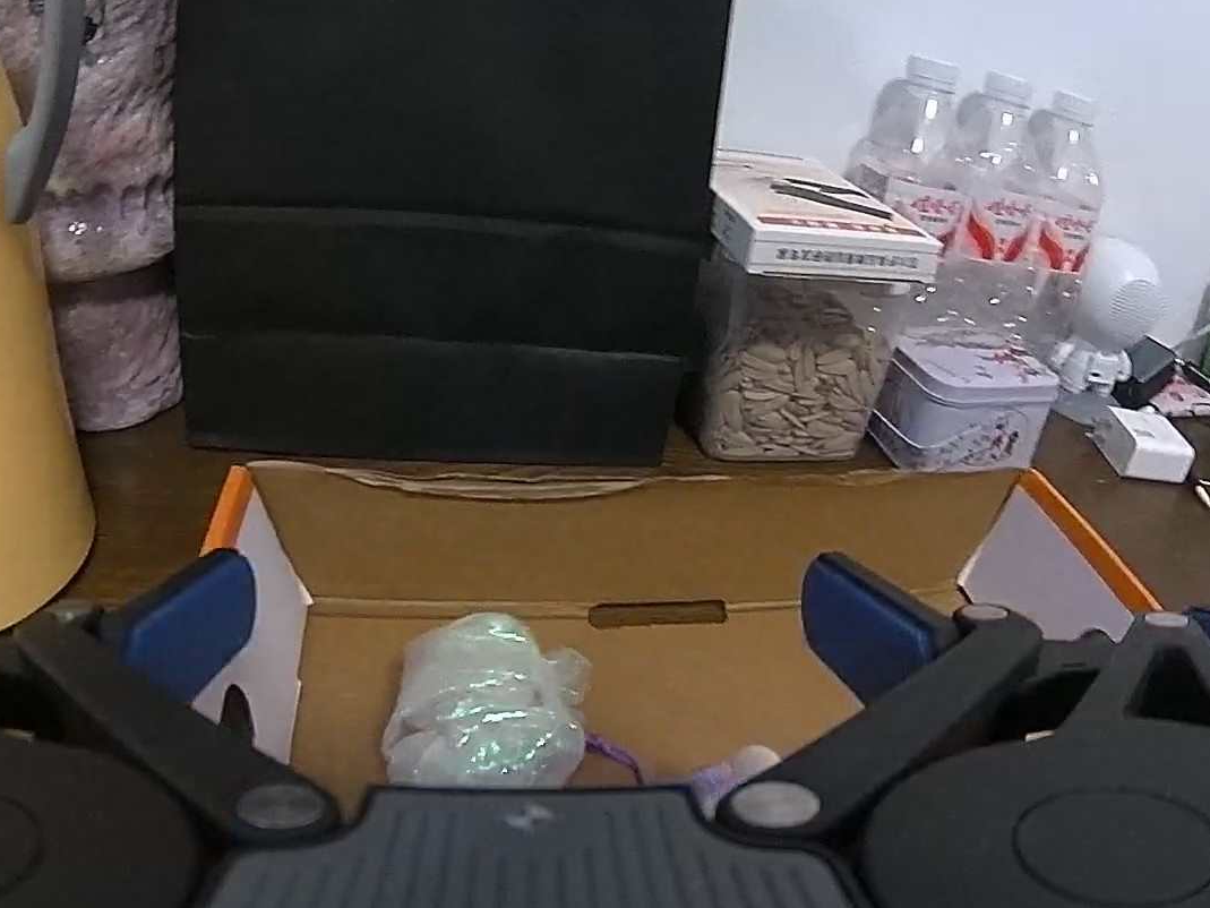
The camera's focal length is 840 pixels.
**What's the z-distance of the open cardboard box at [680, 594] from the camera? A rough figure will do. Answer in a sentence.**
The camera sees the open cardboard box at [680, 594] at a depth of 13 in.

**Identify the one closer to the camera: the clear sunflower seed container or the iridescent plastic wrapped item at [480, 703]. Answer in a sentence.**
Of the clear sunflower seed container and the iridescent plastic wrapped item at [480, 703], nearest the camera position is the iridescent plastic wrapped item.

